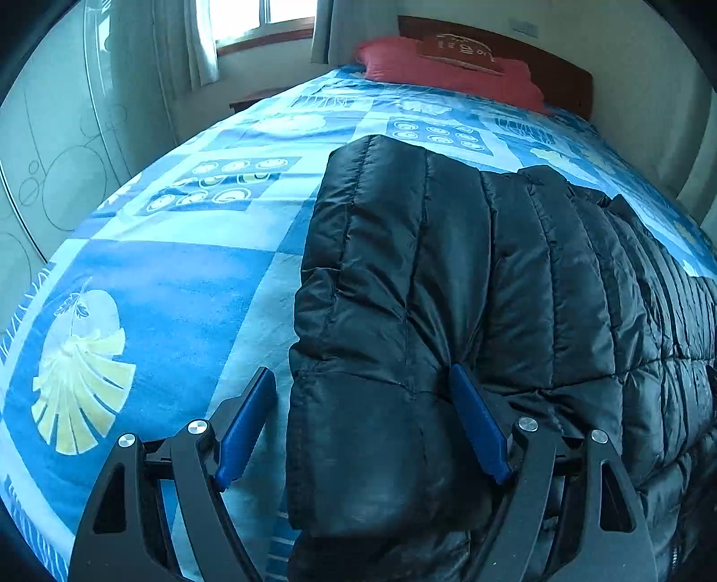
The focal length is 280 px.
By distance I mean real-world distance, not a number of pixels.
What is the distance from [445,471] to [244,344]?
0.313 ft

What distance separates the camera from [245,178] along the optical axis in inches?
8.46

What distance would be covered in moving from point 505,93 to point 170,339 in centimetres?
121.7

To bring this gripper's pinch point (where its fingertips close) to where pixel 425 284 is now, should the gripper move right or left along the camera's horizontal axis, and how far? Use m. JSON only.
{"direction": "right", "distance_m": 0.028}

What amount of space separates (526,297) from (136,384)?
191mm

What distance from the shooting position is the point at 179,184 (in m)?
0.22

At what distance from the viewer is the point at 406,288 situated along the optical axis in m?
0.11

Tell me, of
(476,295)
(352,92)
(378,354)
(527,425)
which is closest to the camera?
(527,425)

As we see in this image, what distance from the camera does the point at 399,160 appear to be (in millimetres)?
143

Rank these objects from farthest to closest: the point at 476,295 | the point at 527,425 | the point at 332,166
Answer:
the point at 332,166 → the point at 476,295 → the point at 527,425

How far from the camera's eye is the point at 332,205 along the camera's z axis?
0.13 meters

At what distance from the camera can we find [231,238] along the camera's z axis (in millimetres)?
157

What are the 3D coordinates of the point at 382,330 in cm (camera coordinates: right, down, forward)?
(0.8, 1.1, 10.1)

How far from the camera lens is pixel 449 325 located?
11.0cm

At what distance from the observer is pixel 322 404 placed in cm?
8.2

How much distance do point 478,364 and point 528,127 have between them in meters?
0.69

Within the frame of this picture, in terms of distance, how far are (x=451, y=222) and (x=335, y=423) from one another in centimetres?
10.7

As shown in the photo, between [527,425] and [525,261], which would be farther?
[525,261]

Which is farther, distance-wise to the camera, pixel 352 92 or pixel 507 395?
pixel 352 92

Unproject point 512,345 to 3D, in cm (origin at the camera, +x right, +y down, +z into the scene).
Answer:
(6.7, 2.0, 10.6)

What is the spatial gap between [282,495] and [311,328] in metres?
0.06

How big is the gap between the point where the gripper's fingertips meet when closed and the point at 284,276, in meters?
0.06

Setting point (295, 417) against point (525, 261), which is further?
point (525, 261)

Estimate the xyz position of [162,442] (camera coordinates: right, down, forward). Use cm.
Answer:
(-6.3, 4.5, 6.1)

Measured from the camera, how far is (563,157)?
36.0 cm

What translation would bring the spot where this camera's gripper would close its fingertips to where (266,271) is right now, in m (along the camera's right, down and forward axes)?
(-0.050, -0.051, 0.009)

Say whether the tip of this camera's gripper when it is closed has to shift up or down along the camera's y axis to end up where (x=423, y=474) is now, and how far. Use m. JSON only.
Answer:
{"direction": "down", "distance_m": 0.019}
